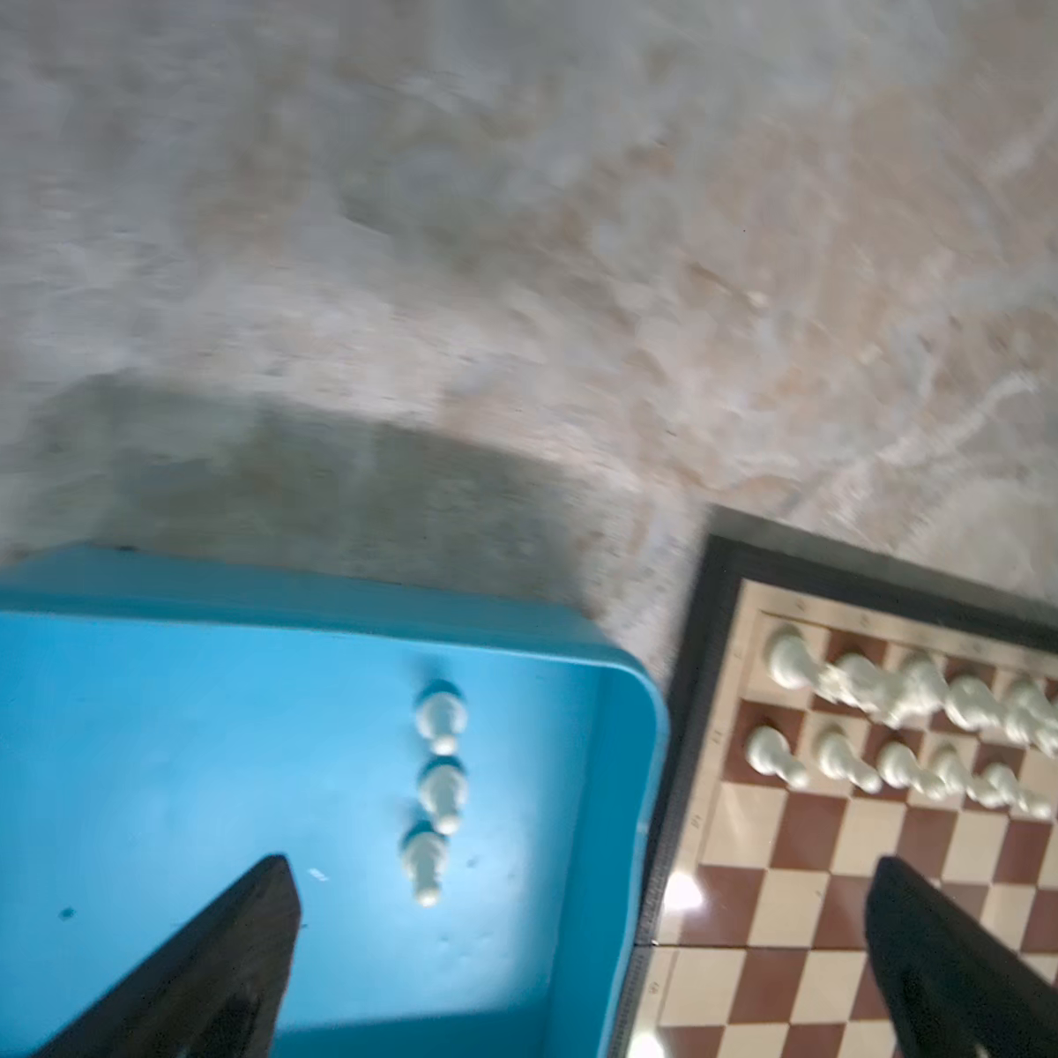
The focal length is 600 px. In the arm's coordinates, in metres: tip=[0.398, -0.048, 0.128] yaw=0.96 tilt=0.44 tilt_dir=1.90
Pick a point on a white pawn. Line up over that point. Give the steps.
White pawn: pixel (771, 758)
Going straight down, the gripper lands at: (483, 660)
Gap right in the picture ~ 0.104 m
Gap up in the picture ~ -0.038 m
Picture right, in the arm's axes = (cos(yaw), sin(yaw)) = (cos(0.96), sin(0.96)) = (0.574, 0.819)
Picture up, in the arm's axes = (-sin(yaw), cos(yaw)) = (-0.819, 0.574)
Move = gap right * picture right + gap up * picture up = 0.104 * (0.574, 0.819) + (-0.038) * (-0.819, 0.574) = (0.091, 0.063) m
New position = tip + move = (0.398, -0.048) + (0.091, 0.063) = (0.489, 0.015) m
Distance to move = sqrt(0.091**2 + 0.063**2) = 0.111 m
Already lined up (within 0.02 m)? 0.111 >= 0.02, so no
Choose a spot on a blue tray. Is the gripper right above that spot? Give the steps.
Blue tray: pixel (90, 725)
Going straight down, the gripper lands at: (483, 660)
Gap right in the picture ~ -0.116 m
Gap up in the picture ~ -0.008 m
Picture right, in the arm's axes = (cos(yaw), sin(yaw)) = (cos(0.96), sin(0.96)) = (0.574, 0.819)
Picture up, in the arm's axes = (-sin(yaw), cos(yaw)) = (-0.819, 0.574)
Move = gap right * picture right + gap up * picture up = -0.116 * (0.574, 0.819) + (-0.008) * (-0.819, 0.574) = (-0.060, -0.100) m
New position = tip + move = (0.398, -0.048) + (-0.060, -0.100) = (0.338, -0.148) m
Distance to move = sqrt((-0.060)**2 + (-0.100)**2) = 0.117 m
Lined up (within 0.02 m)? 0.117 >= 0.02, so no
